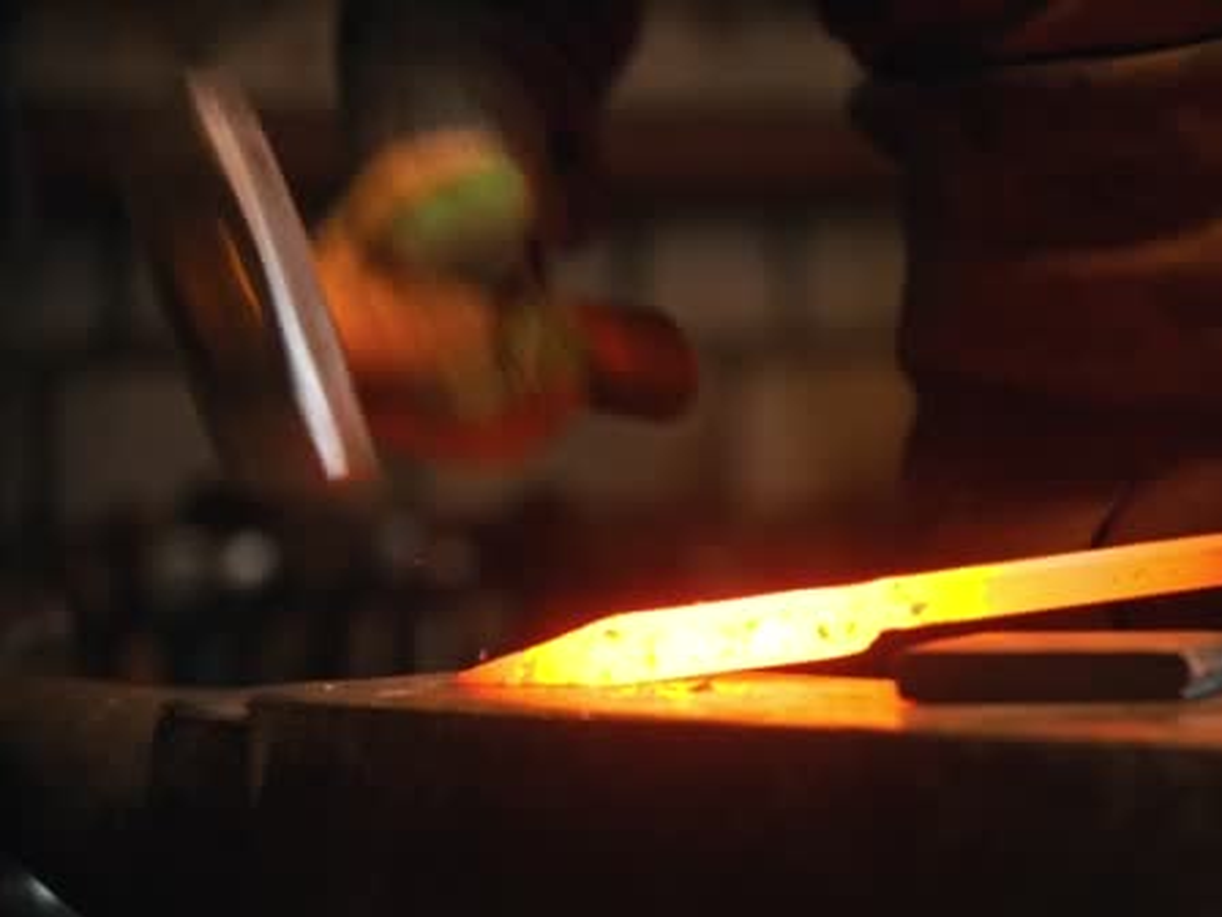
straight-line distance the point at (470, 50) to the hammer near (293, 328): 0.2 meters.
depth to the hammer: 1.1 meters.
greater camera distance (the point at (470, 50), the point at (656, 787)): The point at (470, 50).
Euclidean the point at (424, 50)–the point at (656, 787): 0.4 meters.
